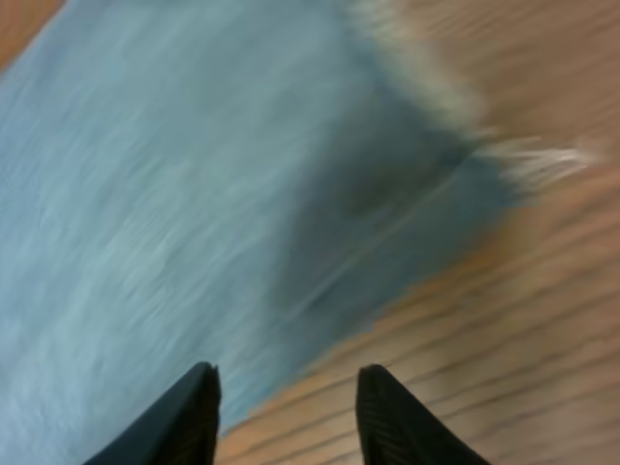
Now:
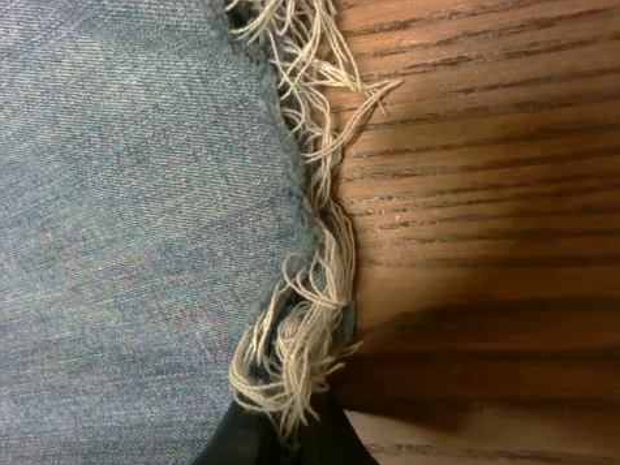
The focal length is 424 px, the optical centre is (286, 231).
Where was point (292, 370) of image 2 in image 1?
moved
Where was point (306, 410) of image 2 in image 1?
on the gripper
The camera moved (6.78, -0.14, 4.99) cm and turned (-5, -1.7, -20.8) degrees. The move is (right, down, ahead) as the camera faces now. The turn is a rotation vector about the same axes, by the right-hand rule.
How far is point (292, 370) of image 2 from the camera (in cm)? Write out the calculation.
In image 1: it moved, so can't triangulate
Depth ≈ 8.4 cm
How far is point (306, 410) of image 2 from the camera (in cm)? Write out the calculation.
In image 1: it moves with the camera, so can't triangulate
Depth ≈ 6.9 cm
